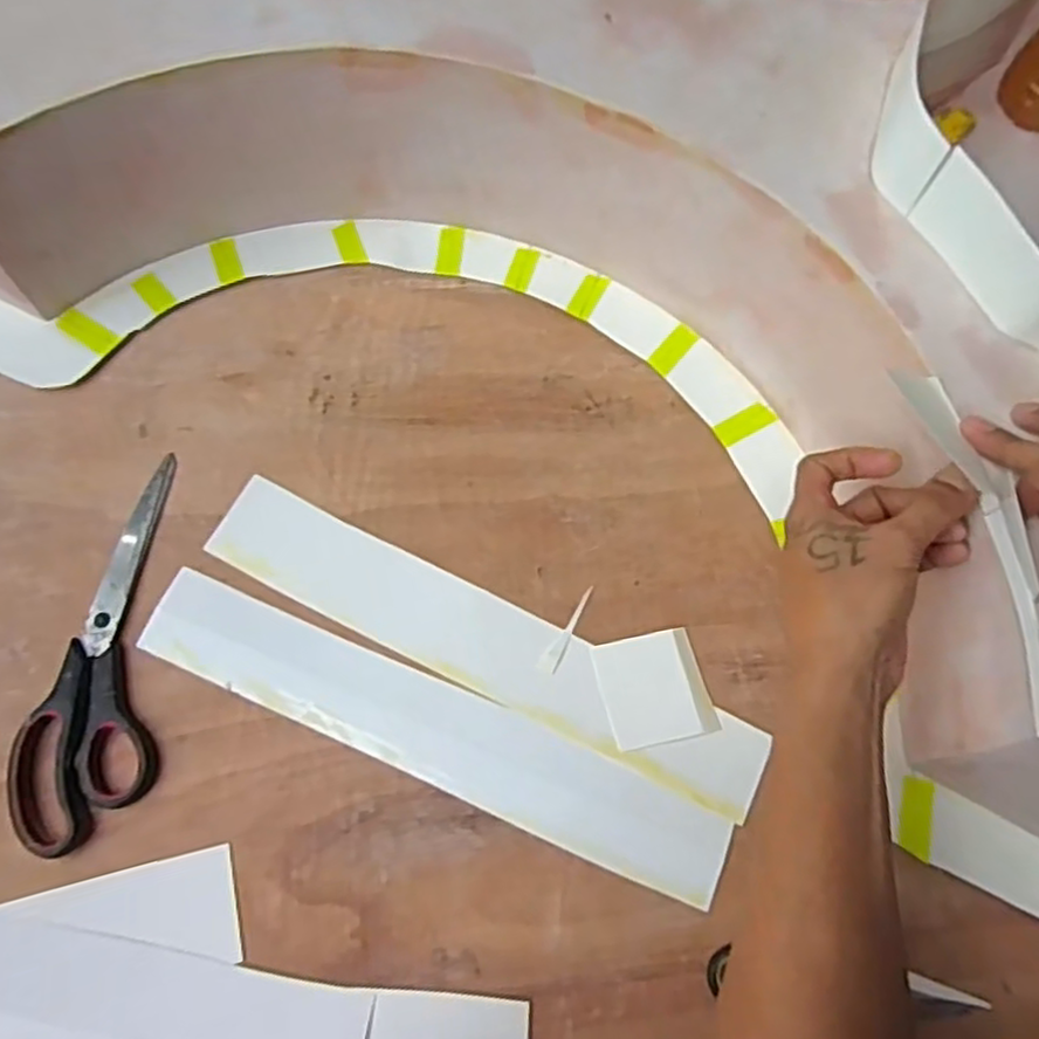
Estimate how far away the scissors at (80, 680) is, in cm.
46.9
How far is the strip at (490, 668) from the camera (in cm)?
48.3
